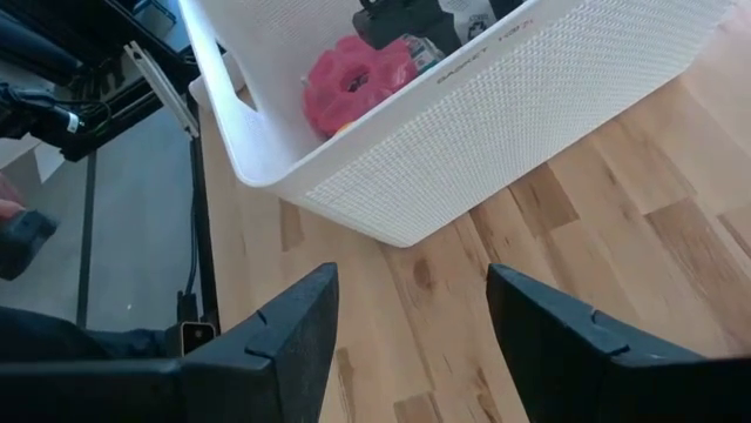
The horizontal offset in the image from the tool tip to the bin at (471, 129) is 5 centimetres to the right.
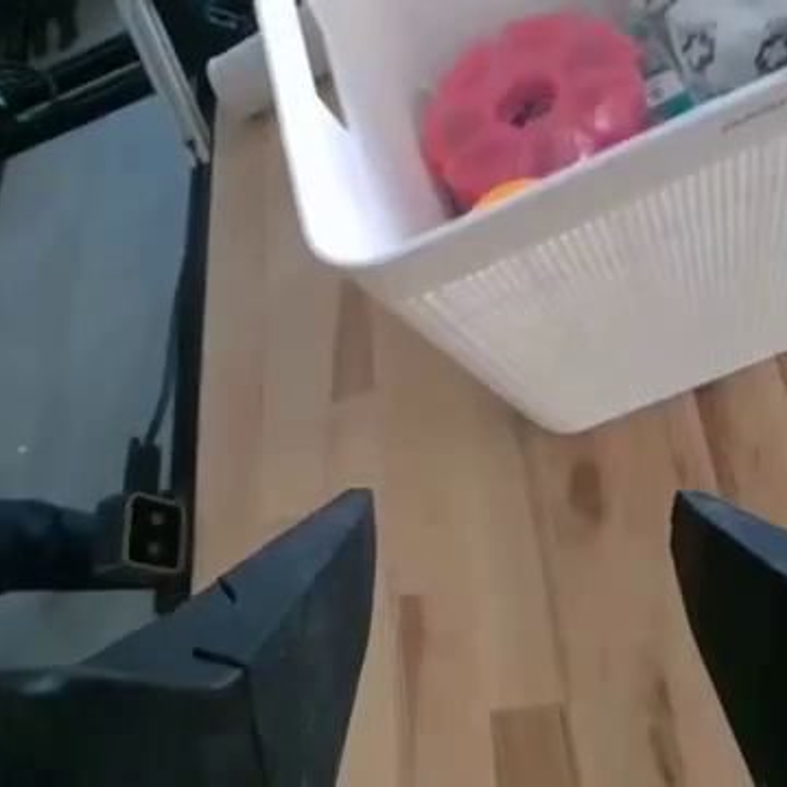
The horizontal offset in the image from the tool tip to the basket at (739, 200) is 7 centimetres to the right.
